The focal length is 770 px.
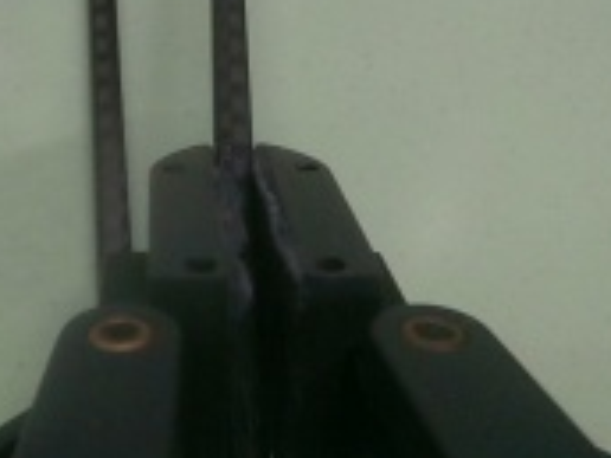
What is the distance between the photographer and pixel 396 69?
15.8 centimetres

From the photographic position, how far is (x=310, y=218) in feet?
0.286

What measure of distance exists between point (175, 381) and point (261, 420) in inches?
0.89

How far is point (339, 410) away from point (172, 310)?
0.063ft

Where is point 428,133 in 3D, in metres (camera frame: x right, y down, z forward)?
(0.023, -0.019, 0.156)

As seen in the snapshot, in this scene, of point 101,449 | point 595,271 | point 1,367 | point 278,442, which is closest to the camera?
point 101,449

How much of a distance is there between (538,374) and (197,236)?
87mm

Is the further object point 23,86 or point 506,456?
point 23,86

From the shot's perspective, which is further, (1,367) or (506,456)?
(1,367)

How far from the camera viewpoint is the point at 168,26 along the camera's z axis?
139 mm

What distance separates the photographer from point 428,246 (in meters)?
0.147

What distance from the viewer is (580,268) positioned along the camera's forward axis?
16.0cm

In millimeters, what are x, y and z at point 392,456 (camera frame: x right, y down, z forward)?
(7, 19, 71)

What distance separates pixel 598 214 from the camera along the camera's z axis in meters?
0.167

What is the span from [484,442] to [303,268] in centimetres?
2.4

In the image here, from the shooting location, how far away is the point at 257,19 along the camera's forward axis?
148 mm

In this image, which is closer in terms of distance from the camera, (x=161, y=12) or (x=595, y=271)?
(x=161, y=12)

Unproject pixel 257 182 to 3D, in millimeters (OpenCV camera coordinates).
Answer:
(-6, -6, 98)

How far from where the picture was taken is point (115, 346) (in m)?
0.067

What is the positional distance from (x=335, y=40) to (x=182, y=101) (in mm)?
37

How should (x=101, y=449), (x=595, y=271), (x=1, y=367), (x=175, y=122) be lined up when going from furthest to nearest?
(x=595, y=271)
(x=175, y=122)
(x=1, y=367)
(x=101, y=449)

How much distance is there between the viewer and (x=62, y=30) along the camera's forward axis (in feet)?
0.426

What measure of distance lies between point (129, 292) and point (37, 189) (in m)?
0.049
